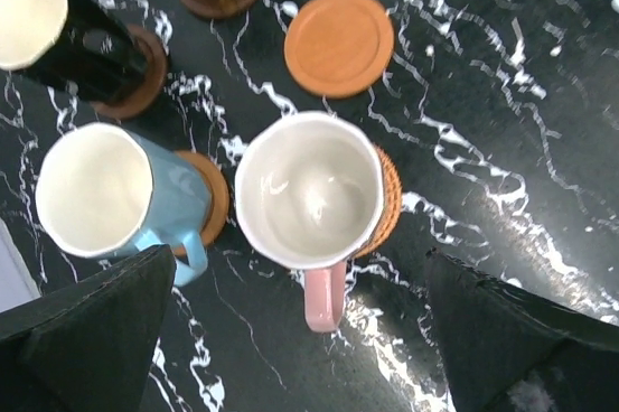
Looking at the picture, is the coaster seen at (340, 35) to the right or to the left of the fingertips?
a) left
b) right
b) right

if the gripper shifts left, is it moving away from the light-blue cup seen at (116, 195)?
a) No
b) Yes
a) No

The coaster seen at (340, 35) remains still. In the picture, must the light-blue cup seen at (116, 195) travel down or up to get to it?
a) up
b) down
a) up

